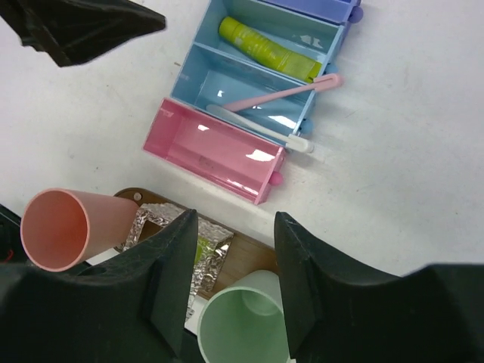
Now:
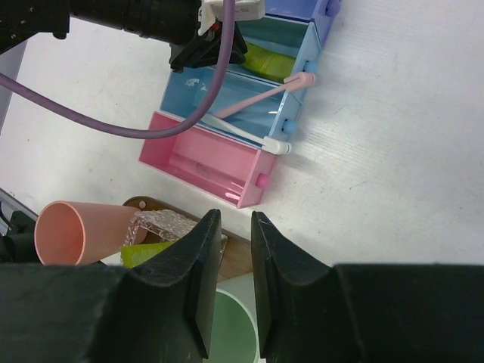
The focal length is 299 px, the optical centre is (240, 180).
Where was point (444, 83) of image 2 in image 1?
[448, 98]
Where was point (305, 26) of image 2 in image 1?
[335, 29]
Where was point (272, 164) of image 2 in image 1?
[281, 162]
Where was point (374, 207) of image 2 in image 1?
[379, 209]
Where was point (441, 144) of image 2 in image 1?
[443, 154]
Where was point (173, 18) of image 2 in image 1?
moved
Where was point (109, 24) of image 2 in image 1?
moved
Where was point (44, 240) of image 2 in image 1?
[32, 232]
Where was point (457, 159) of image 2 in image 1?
[456, 169]
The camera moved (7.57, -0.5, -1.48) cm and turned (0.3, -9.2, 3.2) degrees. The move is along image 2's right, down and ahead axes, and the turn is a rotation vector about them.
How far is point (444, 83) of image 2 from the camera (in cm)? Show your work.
Same point in image 1: (448, 98)
Lens distortion: small
Without the rotation = (448, 98) rotated by (-0.3, 9.2, -3.2) degrees = (523, 74)
Shift in x = 523 - 444 = 79 px
Pixels from centre = 523 - 240 = 283 px
Depth = (focal length * move right - pixels from centre * move ahead) / shift = (299 * 7.57 - 283 * (-1.48)) / 79 = (2263.43 - (-418.84)) / 79 = 2682.27 / 79 = 34.0 cm
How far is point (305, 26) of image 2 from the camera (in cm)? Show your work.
Same point in image 1: (335, 29)
Lens distortion: small
Without the rotation = (335, 29) rotated by (-0.3, 9.2, -3.2) degrees = (381, 14)
Shift in x = 381 - 305 = 76 px
Pixels from centre = 381 - 240 = 141 px
Depth = (focal length * move right - pixels from centre * move ahead) / shift = (299 * 7.57 - 141 * (-1.48)) / 76 = (2263.43 - (-208.68)) / 76 = 2472.11 / 76 = 32.5 cm
